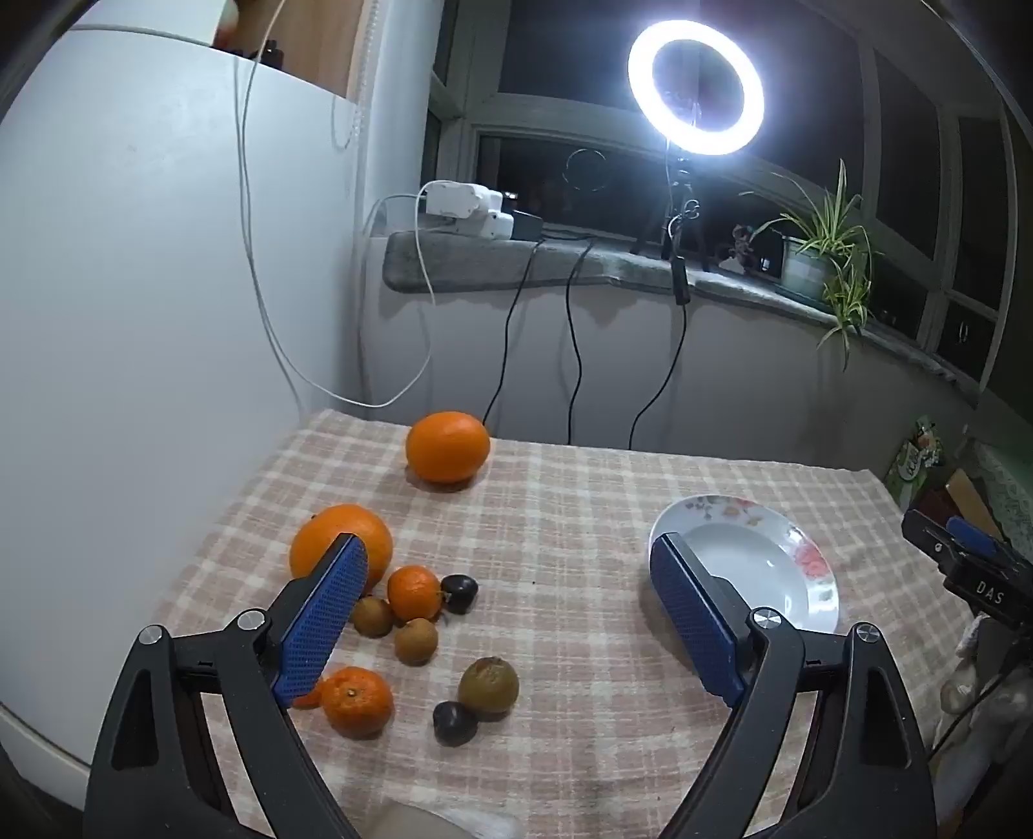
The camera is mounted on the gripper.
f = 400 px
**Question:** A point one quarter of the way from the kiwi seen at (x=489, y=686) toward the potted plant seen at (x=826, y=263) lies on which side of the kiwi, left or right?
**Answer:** right

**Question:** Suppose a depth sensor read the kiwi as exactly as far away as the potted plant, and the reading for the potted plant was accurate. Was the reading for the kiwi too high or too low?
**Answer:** too high

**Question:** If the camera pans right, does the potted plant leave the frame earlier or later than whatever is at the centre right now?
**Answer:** later

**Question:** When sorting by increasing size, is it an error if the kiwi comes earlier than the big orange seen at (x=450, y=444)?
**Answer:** no

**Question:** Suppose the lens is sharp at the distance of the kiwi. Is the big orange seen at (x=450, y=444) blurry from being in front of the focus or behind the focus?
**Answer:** behind the focus

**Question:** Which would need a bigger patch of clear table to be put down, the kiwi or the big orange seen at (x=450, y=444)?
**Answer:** the big orange

